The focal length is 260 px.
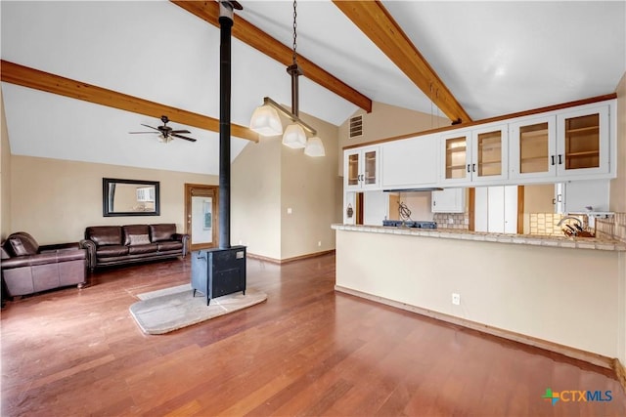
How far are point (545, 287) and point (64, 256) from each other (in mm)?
6165

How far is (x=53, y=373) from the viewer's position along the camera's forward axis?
203 centimetres

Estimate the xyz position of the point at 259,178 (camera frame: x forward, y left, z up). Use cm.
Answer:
(646, 133, 75)

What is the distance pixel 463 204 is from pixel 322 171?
335 cm

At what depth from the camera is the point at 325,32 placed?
3197 millimetres

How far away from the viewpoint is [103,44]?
11.2ft

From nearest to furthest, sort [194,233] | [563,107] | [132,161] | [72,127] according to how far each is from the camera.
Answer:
[563,107] → [72,127] → [132,161] → [194,233]

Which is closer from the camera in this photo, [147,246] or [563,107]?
[563,107]

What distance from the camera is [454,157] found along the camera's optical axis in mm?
3178

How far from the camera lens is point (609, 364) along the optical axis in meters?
2.12

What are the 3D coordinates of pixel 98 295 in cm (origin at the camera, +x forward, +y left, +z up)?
(381, 315, -128)

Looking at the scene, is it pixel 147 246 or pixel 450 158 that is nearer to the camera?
pixel 450 158

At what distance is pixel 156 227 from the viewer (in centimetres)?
651

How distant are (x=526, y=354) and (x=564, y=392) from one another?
18.9 inches

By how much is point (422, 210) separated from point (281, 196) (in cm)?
311

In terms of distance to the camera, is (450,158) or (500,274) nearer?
(500,274)

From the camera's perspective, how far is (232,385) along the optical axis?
1898mm

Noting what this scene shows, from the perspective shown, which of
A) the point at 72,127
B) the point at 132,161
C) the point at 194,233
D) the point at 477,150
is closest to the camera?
the point at 477,150

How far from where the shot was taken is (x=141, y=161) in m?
6.37

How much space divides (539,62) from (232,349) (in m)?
3.75

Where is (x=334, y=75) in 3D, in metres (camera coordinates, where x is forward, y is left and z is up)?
(4.97, -0.40, 2.54)

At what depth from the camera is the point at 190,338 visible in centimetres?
259

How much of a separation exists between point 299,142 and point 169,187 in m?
5.55
